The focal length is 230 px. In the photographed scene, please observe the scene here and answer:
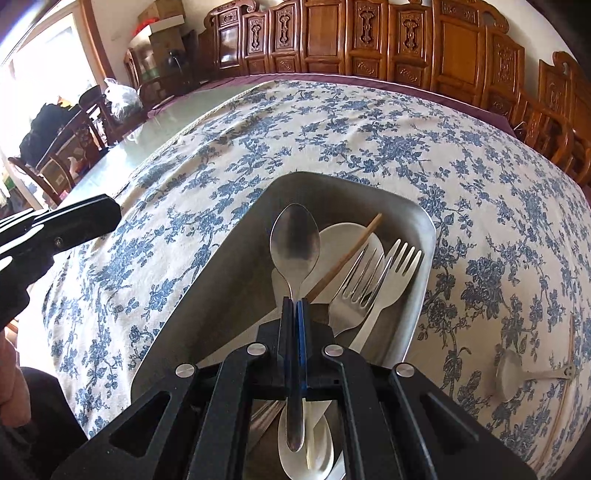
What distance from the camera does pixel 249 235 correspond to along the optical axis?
160 mm

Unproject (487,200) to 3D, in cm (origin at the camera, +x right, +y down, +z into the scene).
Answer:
(23.6, -6.0, 19.9)

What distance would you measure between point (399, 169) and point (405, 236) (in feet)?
0.422

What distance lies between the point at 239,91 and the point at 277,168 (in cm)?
46.9

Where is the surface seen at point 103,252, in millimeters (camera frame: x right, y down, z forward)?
(-267, 4, 235)

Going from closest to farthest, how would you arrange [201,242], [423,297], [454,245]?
1. [423,297]
2. [454,245]
3. [201,242]

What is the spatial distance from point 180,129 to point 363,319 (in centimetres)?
53.7

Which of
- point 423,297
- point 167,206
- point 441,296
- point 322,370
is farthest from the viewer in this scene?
point 167,206

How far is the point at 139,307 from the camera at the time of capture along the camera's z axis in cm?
18.2

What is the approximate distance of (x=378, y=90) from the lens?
0.424 metres

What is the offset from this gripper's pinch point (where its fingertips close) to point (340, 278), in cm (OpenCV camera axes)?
(3.1, -1.6, 2.6)

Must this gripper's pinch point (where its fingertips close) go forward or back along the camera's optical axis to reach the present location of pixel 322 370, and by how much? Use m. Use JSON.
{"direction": "back", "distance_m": 0.056}

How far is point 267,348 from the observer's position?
0.080 metres

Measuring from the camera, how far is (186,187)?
0.276 metres

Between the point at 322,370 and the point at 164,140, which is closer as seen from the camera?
the point at 322,370

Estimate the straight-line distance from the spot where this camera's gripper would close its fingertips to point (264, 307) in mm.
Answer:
48

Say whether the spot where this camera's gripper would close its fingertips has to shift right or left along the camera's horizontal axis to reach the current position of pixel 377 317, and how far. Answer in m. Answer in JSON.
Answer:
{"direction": "right", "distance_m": 0.054}

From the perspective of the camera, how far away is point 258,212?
0.529ft

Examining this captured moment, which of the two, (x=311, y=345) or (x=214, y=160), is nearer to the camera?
(x=311, y=345)

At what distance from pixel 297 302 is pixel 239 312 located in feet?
0.223

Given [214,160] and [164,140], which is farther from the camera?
[164,140]

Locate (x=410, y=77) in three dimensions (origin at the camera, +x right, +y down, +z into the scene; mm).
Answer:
(560, -824, 749)

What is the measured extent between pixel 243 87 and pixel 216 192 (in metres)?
0.527

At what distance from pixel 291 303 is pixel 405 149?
27.0 cm

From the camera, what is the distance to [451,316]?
0.141 m

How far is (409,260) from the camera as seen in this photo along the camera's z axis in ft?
0.479

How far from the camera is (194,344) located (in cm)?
13.7
